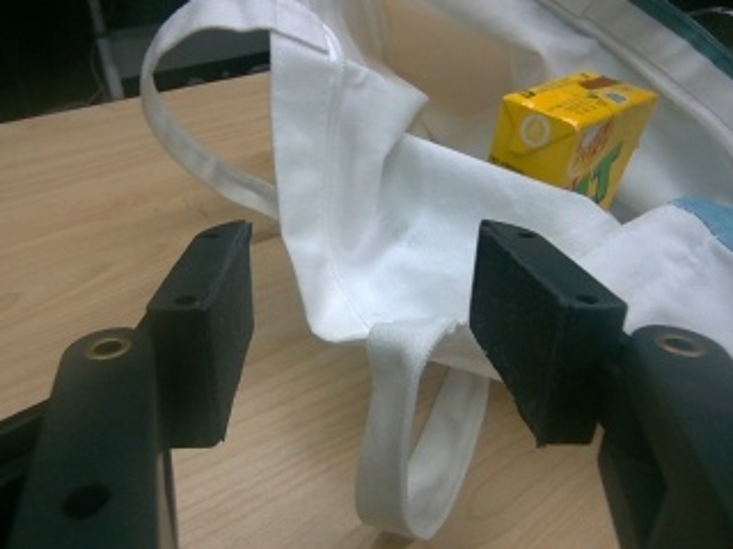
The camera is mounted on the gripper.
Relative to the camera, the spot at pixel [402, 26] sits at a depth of 0.31 metres.
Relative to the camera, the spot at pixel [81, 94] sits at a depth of 1.59 metres.
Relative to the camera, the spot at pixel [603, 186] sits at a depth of 0.26 metres.
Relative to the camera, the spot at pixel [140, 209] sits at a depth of 0.33 metres.
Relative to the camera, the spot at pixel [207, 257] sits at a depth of 0.10 metres.
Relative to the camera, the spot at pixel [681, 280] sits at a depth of 0.19 metres.
